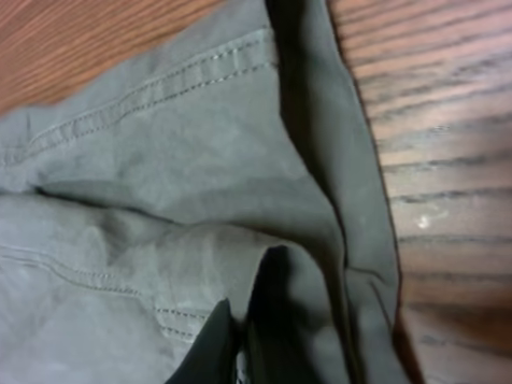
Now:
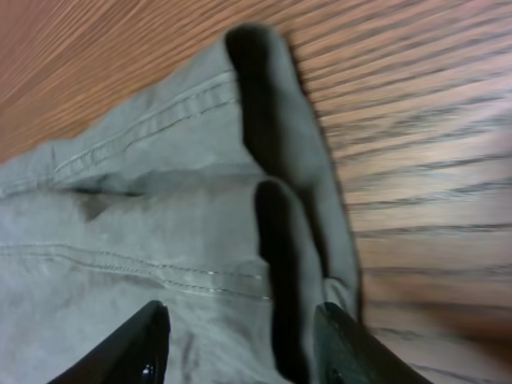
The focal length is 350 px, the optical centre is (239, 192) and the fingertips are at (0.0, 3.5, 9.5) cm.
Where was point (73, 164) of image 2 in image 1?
[51, 135]
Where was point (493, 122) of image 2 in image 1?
out of view
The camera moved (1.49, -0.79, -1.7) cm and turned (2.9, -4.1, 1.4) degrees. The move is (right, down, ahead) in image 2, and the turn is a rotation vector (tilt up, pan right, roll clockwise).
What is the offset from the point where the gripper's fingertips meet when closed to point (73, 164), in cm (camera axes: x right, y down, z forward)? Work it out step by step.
Match in image 1: (51, 135)
Lens distortion: small
Without the rotation = (51, 135) rotated by (-2.9, 4.1, -1.4) degrees = (82, 159)
Shift in x = 82 − 73 = 9 px, too small to triangulate
Depth by eye ≈ 20.5 cm
Right of the camera = (x − centre x) × depth / focal length = (73 − 239) × 20.5 / 350 = -9.7 cm
Down from the camera = (y − centre y) × depth / focal length = (164 − 192) × 20.5 / 350 = -1.6 cm
From the fingertips = (right, down, depth) − fingertips = (-9.7, -1.6, 20.5) − (0.0, 3.5, 9.5) = (-9.7, -5.1, 11.0) cm
If I closed now, would that point be between the fingertips? no
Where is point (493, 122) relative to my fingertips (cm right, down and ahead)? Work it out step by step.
Match in image 1: out of view, so can't triangulate
Depth by eye ≈ 8.8 cm
Right of the camera = (x − centre x) × depth / focal length = (493 − 239) × 8.8 / 350 = 6.4 cm
Down from the camera = (y − centre y) × depth / focal length = (122 − 192) × 8.8 / 350 = -1.8 cm
From the fingertips = (right, down, depth) − fingertips = (6.4, -1.8, 8.8) − (0.0, 3.5, 9.5) = (6.4, -5.3, -0.7) cm
If I closed now, would that point be between the fingertips? no
